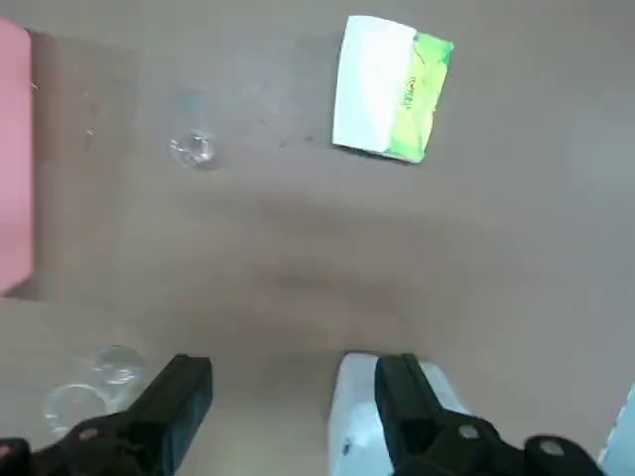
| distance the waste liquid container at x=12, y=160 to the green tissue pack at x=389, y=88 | 0.42 m |
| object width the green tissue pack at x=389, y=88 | 0.12 m |
